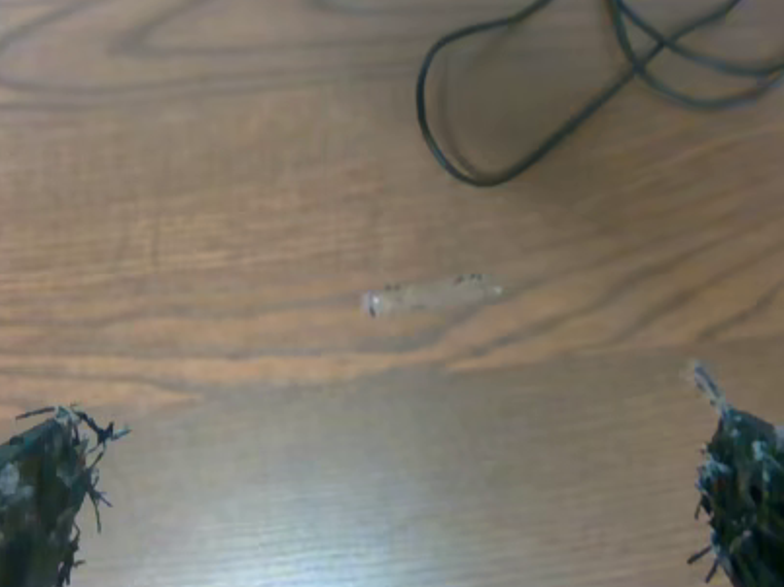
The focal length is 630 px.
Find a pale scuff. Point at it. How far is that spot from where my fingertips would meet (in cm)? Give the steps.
Where the fingertips would meet: pixel (376, 479), depth ≈ 9.5 cm
Pale scuff: pixel (430, 296), depth ≈ 37.4 cm
Forward = object depth − fingertip depth = 37.4 − 9.5 = 27.9 cm
Right of the fingertips ≈ 3.2 cm
Down from the fingertips ≈ -0.6 cm
Straight-line distance = √(forward² + right² + down²) = √(27.9² + 3.2² + (-0.6)²) = 28.1 cm
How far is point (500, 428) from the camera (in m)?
0.35
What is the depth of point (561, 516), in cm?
33.7
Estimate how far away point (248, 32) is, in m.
0.43
